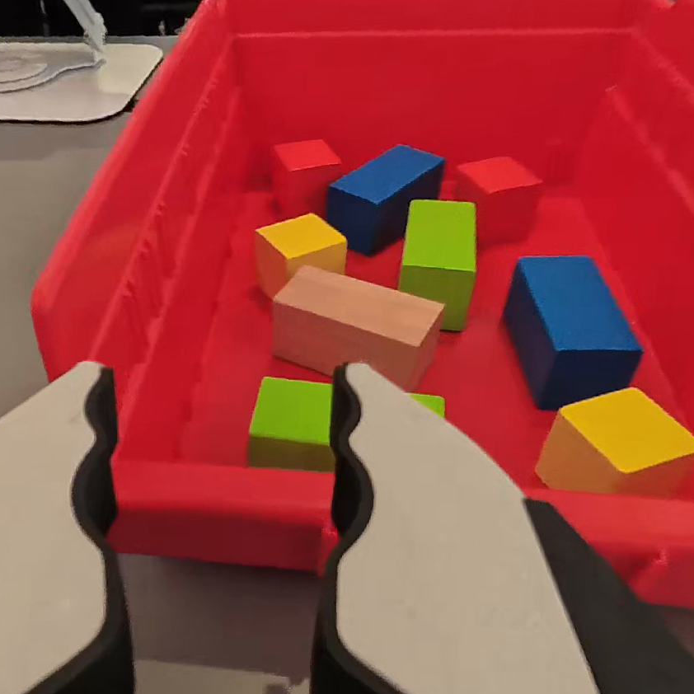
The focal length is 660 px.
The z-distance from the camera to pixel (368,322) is 25.6 cm.
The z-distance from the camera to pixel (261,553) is 17.1 cm.
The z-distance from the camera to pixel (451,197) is 40.1 cm.
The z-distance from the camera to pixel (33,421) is 9.8 cm.
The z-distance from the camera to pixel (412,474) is 9.8 cm.
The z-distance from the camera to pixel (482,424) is 26.0 cm.
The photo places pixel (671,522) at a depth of 16.7 cm.
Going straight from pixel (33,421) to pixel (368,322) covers 16.9 cm.
